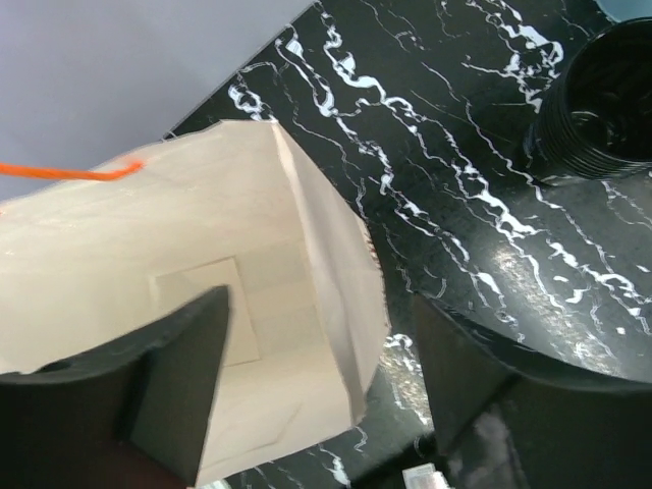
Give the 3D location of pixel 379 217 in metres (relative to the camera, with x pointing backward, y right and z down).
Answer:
(-0.400, 0.052, -0.031)

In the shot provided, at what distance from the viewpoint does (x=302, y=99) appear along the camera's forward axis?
418mm

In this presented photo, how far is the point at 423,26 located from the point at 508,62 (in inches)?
3.61

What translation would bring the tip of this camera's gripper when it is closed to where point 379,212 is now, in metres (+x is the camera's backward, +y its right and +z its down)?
(-0.251, 0.054, -0.055)

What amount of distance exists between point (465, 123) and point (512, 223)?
0.11 metres

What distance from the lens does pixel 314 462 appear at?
0.41m

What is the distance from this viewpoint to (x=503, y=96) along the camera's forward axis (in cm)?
38.2

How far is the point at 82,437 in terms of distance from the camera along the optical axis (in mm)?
60

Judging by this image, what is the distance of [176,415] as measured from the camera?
96mm

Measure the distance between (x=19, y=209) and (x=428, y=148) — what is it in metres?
0.33

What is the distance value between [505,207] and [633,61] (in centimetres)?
14.6

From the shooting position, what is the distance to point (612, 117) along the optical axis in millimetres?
313

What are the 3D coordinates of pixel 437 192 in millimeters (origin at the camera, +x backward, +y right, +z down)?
(-391, 108, -55)

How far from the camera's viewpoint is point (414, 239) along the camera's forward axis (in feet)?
1.29

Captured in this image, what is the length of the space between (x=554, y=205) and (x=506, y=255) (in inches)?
2.52

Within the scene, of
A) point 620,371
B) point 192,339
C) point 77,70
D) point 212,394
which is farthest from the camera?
point 620,371

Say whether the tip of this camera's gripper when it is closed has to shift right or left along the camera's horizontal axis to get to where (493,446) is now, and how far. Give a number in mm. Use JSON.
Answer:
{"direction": "right", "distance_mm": 36}

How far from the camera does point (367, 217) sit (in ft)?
1.32

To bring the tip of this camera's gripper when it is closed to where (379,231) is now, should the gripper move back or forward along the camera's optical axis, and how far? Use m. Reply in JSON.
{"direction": "forward", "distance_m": 0.251}

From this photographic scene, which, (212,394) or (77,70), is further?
(77,70)

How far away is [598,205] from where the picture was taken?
0.36 meters

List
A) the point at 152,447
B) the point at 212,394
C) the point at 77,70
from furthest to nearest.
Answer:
1. the point at 77,70
2. the point at 212,394
3. the point at 152,447

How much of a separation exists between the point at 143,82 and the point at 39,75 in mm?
86

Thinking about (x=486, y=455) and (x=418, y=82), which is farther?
(x=418, y=82)

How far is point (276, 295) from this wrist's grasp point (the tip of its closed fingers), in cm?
26.2

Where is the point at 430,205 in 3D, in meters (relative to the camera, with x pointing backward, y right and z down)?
(-0.391, 0.101, -0.042)
